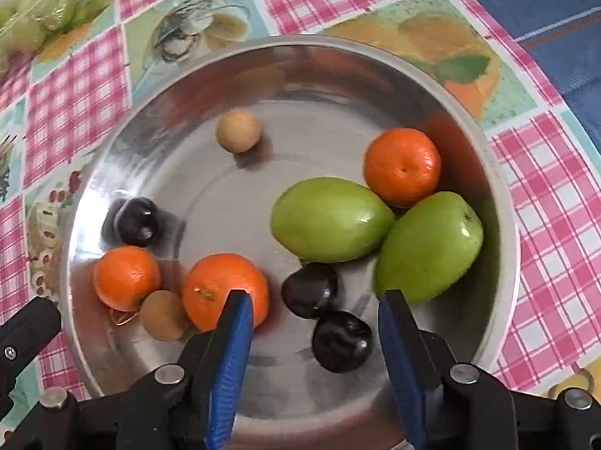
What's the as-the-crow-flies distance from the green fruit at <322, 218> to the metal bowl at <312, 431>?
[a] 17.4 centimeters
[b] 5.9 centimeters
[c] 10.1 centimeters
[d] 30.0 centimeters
c
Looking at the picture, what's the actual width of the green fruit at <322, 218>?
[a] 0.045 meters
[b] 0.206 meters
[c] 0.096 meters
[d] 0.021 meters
a
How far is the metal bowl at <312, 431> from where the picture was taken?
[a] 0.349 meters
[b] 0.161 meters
b
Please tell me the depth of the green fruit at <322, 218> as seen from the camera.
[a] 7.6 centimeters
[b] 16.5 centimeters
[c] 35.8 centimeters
b
